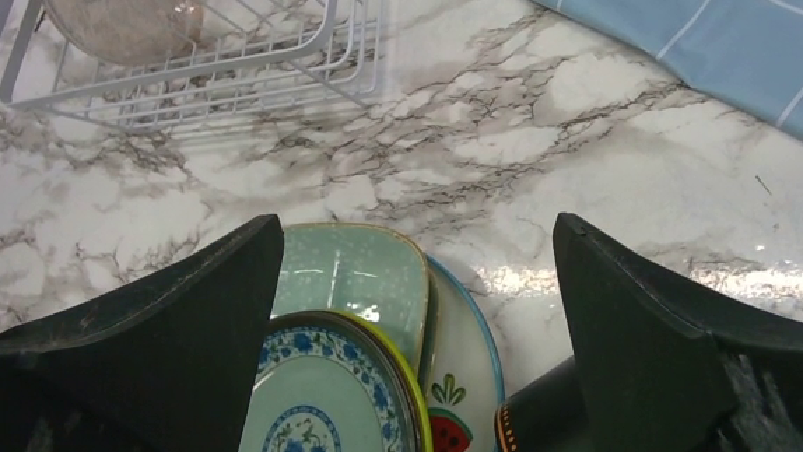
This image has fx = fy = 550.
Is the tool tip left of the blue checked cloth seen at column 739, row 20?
yes
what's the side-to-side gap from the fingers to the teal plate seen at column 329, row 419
left 0.052 m
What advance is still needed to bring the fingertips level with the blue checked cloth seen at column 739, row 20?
0.210 m
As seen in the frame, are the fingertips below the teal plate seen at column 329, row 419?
no
